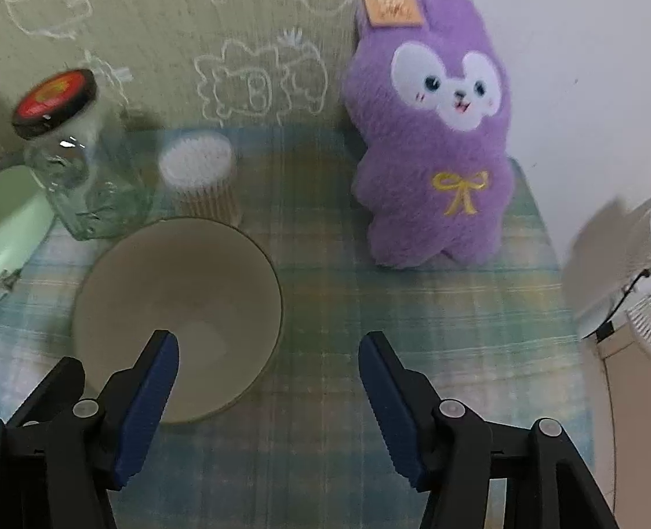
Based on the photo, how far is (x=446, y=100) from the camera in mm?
215

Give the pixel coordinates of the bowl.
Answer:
(178, 314)

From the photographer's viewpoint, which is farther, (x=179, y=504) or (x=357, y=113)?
(x=357, y=113)

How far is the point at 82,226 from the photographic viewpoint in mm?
252

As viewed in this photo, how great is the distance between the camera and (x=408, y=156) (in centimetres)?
23.2

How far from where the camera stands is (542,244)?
0.309 meters

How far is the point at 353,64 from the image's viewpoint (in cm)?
23.6

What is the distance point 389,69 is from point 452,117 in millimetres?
54

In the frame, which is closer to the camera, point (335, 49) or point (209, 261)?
point (209, 261)

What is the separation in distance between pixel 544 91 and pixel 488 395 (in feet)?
1.021

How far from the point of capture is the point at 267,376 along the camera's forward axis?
0.233 meters

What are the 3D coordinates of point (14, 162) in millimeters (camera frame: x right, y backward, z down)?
(-395, -316, -130)

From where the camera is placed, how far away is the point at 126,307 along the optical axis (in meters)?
0.200

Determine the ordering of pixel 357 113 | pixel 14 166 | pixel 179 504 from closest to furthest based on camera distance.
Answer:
pixel 179 504 < pixel 357 113 < pixel 14 166

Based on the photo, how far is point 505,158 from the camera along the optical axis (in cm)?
24.4

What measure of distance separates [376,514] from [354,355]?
0.375 feet

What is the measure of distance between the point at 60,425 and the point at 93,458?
0.012 metres

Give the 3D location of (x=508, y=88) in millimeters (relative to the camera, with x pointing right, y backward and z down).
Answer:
(153, -235, -135)
